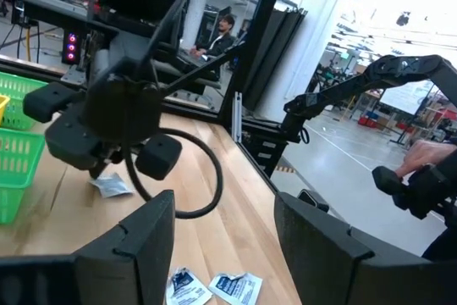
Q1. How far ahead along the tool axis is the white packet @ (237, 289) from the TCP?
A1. Approximately 129 mm.

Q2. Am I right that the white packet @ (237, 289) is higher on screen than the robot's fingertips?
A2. No.

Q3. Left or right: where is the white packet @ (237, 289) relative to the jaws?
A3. Right.

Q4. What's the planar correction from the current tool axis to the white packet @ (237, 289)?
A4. Right 26 mm and down 179 mm.

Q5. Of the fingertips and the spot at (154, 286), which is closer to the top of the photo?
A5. The fingertips.

